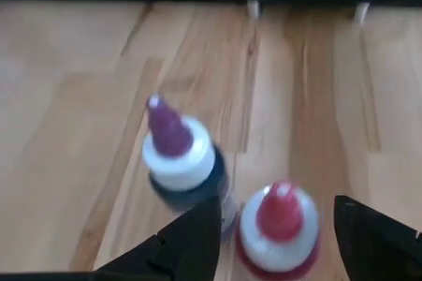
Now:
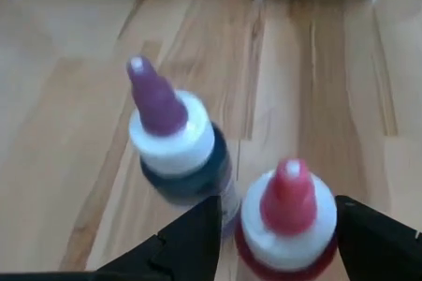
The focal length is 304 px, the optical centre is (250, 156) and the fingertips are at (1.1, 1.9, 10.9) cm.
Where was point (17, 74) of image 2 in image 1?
[25, 87]
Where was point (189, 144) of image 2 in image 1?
[193, 164]
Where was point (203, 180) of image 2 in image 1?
[205, 193]
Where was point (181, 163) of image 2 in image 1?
[187, 179]
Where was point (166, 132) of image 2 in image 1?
[174, 154]
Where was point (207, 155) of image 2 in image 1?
[208, 172]
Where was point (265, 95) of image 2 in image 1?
[259, 111]
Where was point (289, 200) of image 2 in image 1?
[280, 214]
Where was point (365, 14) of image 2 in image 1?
[353, 35]
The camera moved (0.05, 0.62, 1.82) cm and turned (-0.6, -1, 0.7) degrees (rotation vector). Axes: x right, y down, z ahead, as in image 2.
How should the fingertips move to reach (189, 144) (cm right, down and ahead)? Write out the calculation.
Same point in image 1: (193, 164)
Lens distortion: small
Without the rotation = (193, 164) rotated by (0.6, 1, -0.7) degrees = (199, 161)
Parallax in y = 161 - 144 = 17 px
Pixels from centre = 161 - 156 = 5 px
Depth = (focal length × move down - pixels from centre × move ahead) / parallax = (304 × 0.62 - 5 × 1.82) / 17 = (188.48 - 9.1) / 17 = 179.38 / 17 = 10.6 cm
Right of the camera = (x - centre x) × depth / focal length = (189 - 250) × 10.6 / 304 = -2.1 cm
Down from the camera = (y - centre y) × depth / focal length = (144 - 156) × 10.6 / 304 = -0.4 cm
Offset = (right, down, depth) - fingertips = (-2.1, -0.4, 10.6) - (1.1, 1.9, 10.9) = (-3.2, -2.3, -0.3) cm
Is that point where the fingertips would close? no
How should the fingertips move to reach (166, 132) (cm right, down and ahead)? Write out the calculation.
Same point in image 1: (174, 154)
Lens distortion: small
Without the rotation = (174, 154) rotated by (0.6, 1, -0.7) degrees = (180, 152)
Parallax in y = 152 - 132 = 20 px
Pixels from centre = 152 - 156 = -4 px
Depth = (focal length × move down - pixels from centre × move ahead) / parallax = (304 × 0.62 - (-4) × 1.82) / 20 = (188.48 - (-7.28)) / 20 = 195.76 / 20 = 9.8 cm
Right of the camera = (x - centre x) × depth / focal length = (166 - 250) × 9.8 / 304 = -2.7 cm
Down from the camera = (y - centre y) × depth / focal length = (132 - 156) × 9.8 / 304 = -0.8 cm
Offset = (right, down, depth) - fingertips = (-2.7, -0.8, 9.8) - (1.1, 1.9, 10.9) = (-3.8, -2.7, -1.1) cm
Is that point where the fingertips would close? no
